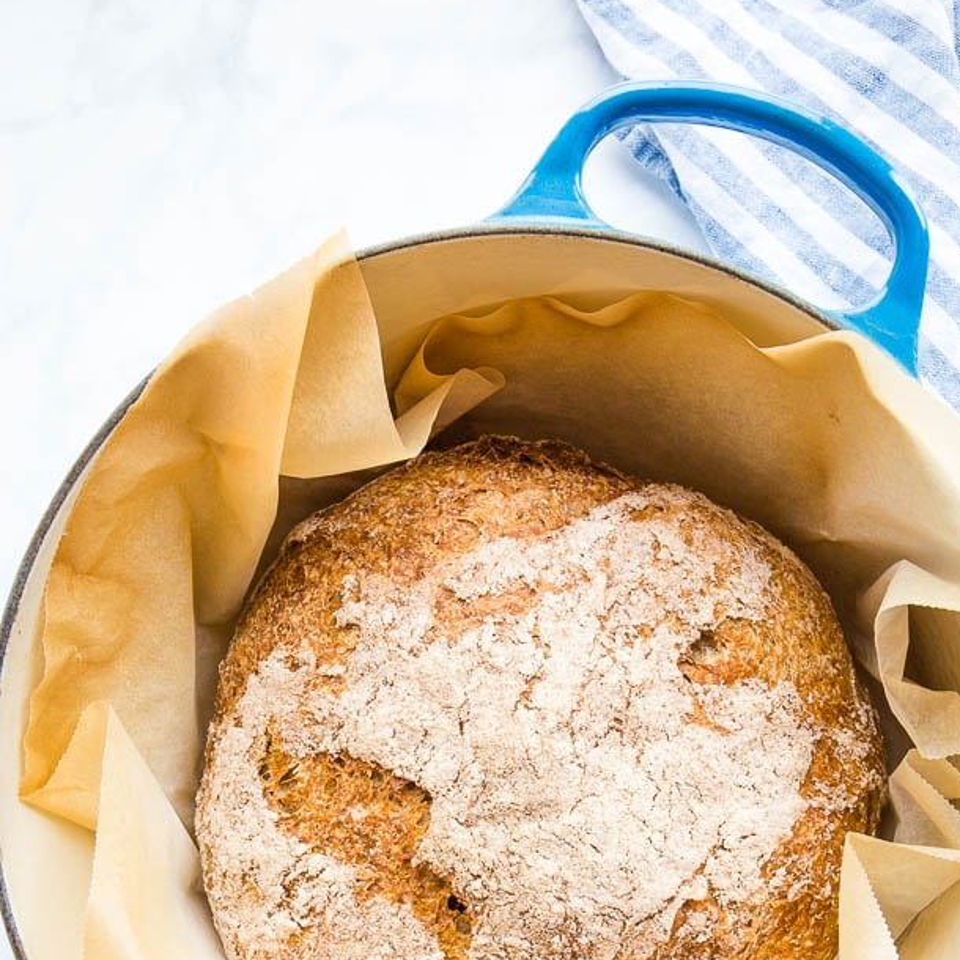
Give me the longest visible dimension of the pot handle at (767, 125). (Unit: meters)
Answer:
0.094m.
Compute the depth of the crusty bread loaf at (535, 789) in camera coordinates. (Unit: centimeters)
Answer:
54.8cm.
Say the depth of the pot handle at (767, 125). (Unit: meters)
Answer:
0.524m.
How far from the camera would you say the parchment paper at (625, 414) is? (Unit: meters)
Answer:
0.590m.
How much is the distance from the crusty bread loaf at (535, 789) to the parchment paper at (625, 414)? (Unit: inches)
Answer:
4.5in.
